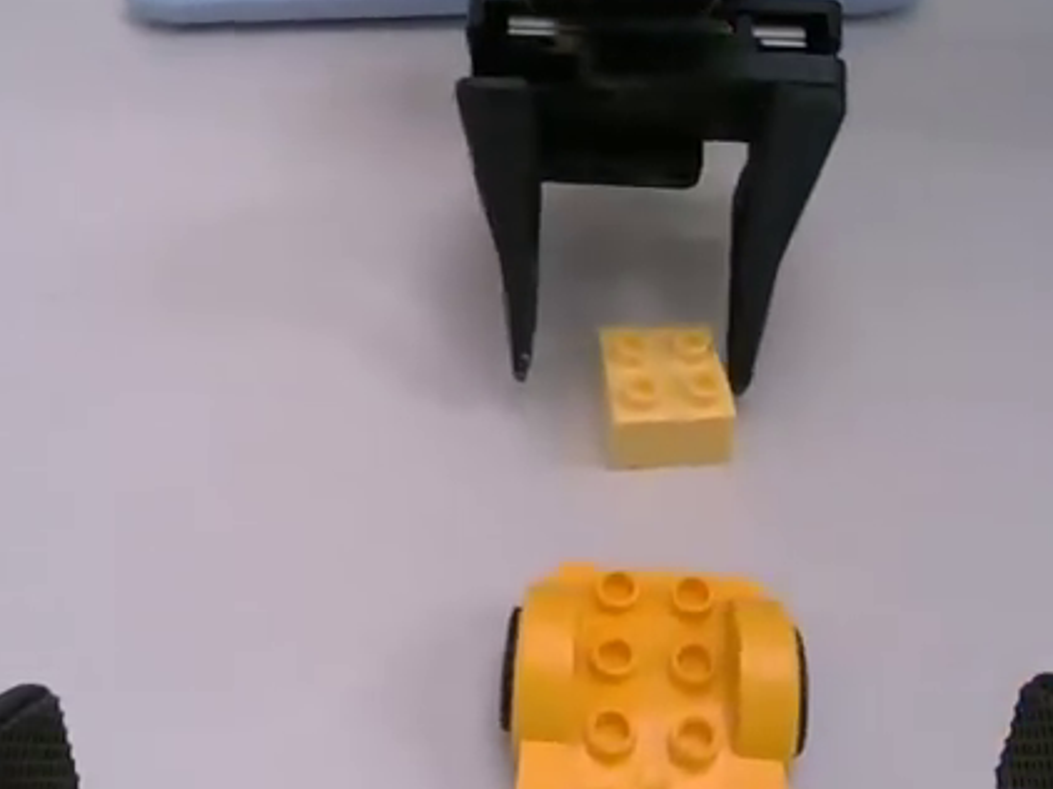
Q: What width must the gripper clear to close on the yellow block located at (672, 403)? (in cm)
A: 3.3
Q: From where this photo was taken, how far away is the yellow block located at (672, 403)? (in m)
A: 0.257
